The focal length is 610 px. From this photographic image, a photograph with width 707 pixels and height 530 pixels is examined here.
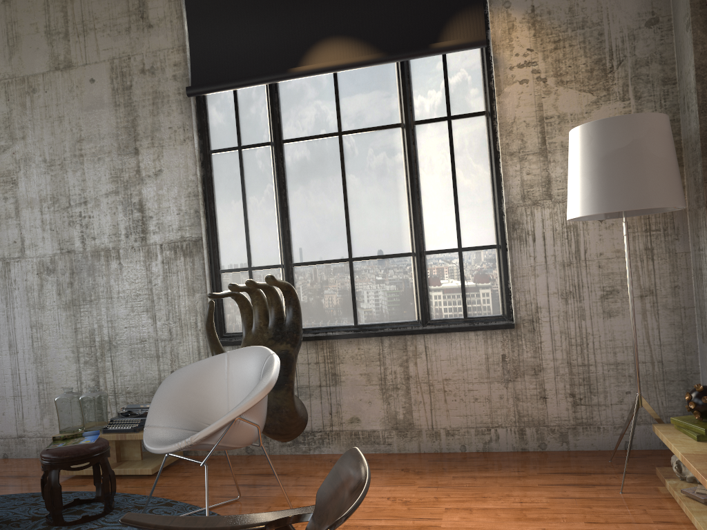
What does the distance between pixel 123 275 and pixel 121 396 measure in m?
1.08

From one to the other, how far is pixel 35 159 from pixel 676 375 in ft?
18.5

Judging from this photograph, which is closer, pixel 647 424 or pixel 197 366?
pixel 197 366

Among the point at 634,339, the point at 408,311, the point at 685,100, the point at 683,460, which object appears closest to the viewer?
the point at 683,460

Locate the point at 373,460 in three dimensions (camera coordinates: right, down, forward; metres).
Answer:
(0.16, 1.36, 4.72)

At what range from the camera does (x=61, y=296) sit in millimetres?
5565

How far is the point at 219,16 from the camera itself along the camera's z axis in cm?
511

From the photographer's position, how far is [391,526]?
11.3 ft

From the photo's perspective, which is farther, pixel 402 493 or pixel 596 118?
pixel 596 118

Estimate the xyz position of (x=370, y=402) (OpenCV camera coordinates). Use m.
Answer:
(0.14, 0.95, 4.91)

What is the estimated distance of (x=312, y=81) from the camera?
16.6ft

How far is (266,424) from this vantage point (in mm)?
4503

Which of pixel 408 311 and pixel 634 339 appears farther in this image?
pixel 408 311

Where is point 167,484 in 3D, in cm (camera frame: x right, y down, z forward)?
(-138, 149, 455)

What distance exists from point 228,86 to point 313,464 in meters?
3.11

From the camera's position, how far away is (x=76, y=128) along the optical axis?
5480 millimetres

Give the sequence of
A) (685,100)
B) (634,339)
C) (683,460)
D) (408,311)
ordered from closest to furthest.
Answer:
1. (683,460)
2. (634,339)
3. (685,100)
4. (408,311)

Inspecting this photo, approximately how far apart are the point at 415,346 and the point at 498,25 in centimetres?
252

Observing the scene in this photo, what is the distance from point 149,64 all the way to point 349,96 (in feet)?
5.90

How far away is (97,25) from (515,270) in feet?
13.7

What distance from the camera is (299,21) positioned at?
4941mm

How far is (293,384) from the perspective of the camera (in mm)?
4413

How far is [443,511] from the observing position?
142 inches
